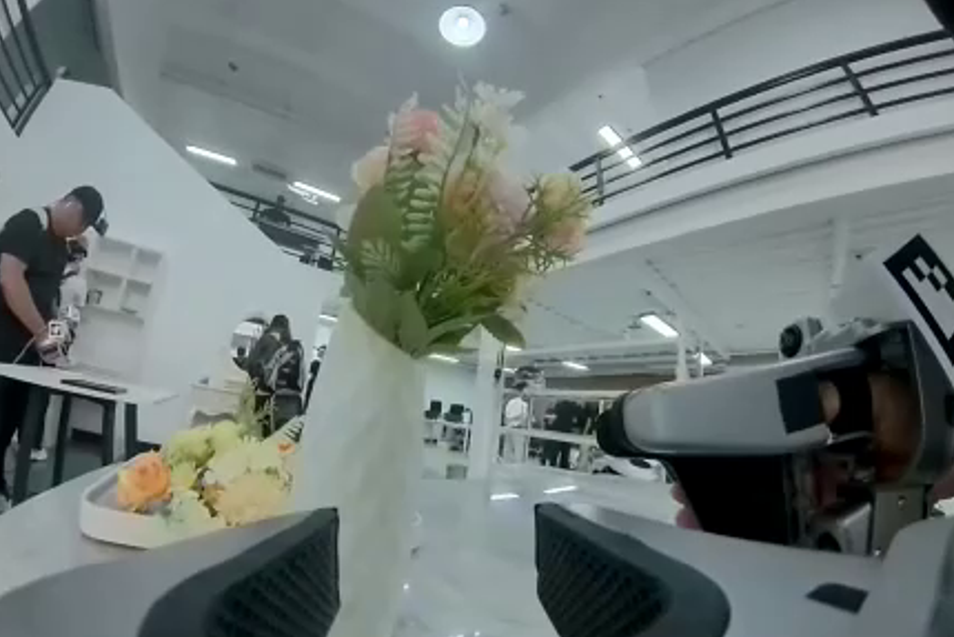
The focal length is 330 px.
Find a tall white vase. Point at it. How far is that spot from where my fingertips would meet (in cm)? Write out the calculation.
Where the fingertips would meet: pixel (461, 503), depth ≈ 11.0 cm
Tall white vase: pixel (360, 451), depth ≈ 15.6 cm
Ahead = object depth − fingertip depth = 15.6 − 11.0 = 4.6 cm
Right of the fingertips ≈ -4.6 cm
Down from the fingertips ≈ -0.4 cm
Straight-line distance = √(ahead² + right² + down²) = √(4.6² + (-4.6)² + (-0.4)²) = 6.5 cm
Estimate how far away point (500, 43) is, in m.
2.992
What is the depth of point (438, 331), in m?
0.168
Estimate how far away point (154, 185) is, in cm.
240.3
